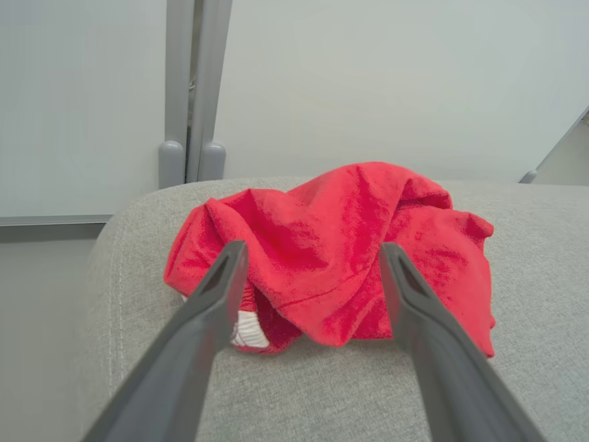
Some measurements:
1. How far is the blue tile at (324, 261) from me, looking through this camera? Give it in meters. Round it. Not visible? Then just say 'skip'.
skip
2. What's the camera's distance to the spot at pixel (310, 413)? Give it in meters. Round it.
0.18
3. camera to the spot at pixel (515, 370) distance pls
Give it in meters. Round it.
0.22
